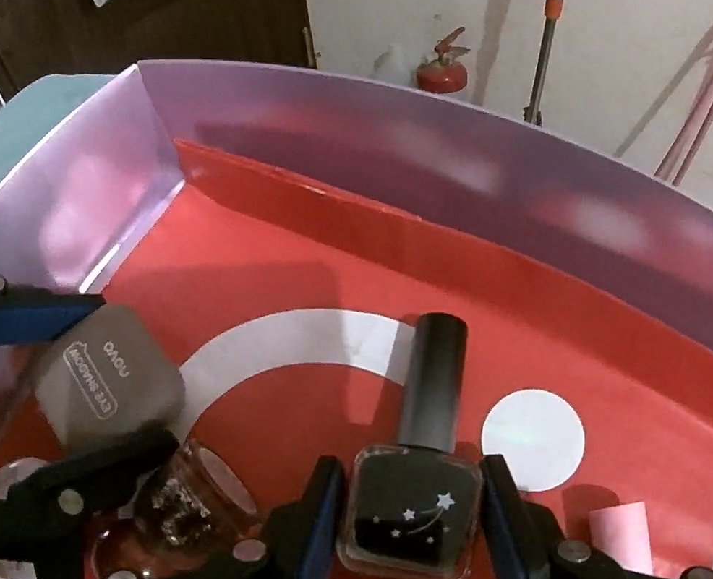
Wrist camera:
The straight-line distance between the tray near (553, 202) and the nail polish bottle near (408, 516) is 0.090 m.
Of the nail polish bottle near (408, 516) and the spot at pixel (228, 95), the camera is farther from the spot at pixel (228, 95).
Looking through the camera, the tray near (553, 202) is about 0.110 m away.
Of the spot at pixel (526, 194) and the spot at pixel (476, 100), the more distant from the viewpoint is the spot at pixel (476, 100).
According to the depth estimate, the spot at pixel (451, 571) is 0.089 m from the camera.
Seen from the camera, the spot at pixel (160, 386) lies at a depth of 0.131 m.
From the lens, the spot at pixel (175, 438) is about 0.125 m away.
